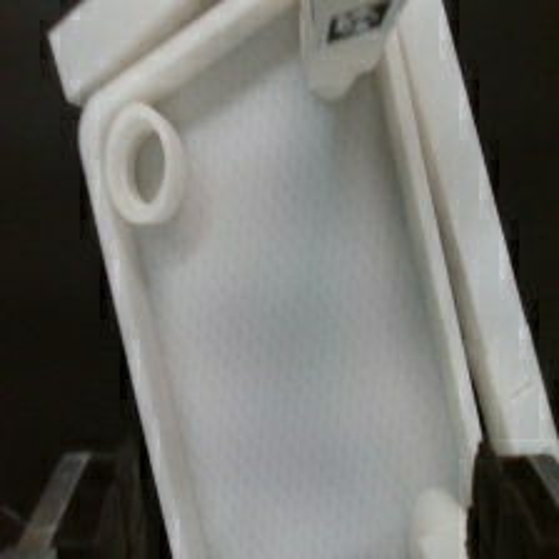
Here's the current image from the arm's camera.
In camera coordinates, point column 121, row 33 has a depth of 195 millimetres.
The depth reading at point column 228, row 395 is 218 millimetres.
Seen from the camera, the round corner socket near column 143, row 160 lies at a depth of 212 millimetres.
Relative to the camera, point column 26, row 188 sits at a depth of 217 millimetres.
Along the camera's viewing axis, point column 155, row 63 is 193 millimetres out.
